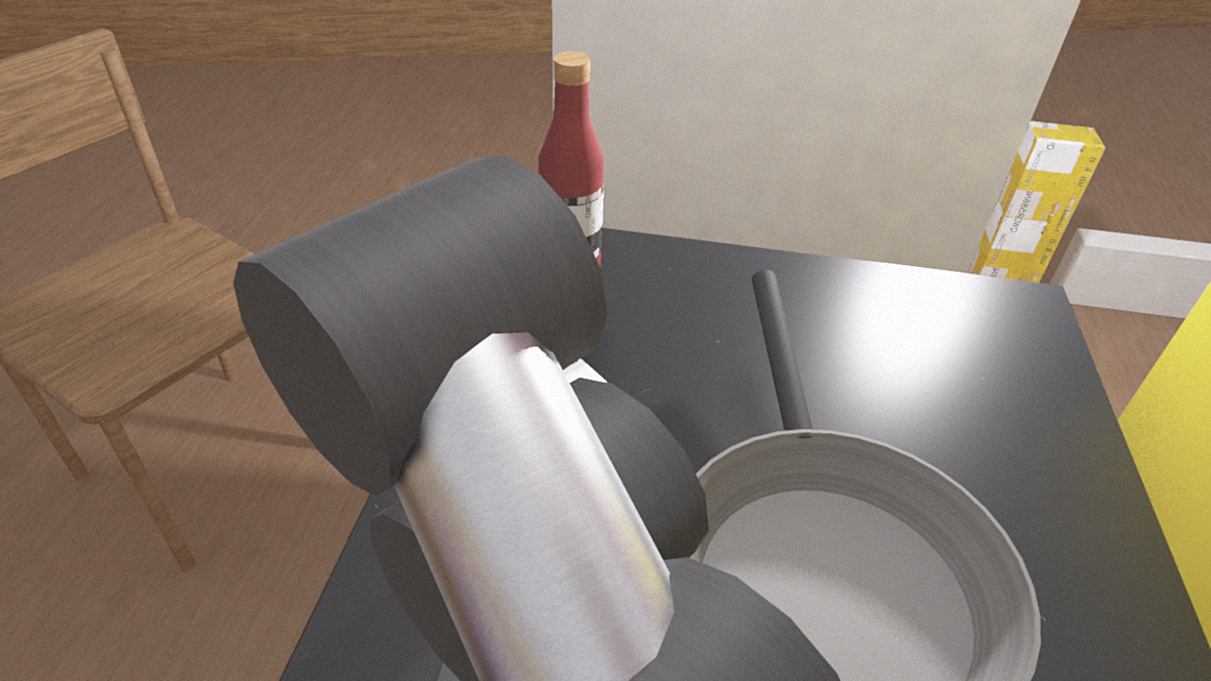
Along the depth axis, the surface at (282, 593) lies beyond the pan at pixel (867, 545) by 96.7 cm.
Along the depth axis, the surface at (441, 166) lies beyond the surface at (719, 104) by 168.6 cm.
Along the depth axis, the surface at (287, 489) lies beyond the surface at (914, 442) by 106.8 cm.
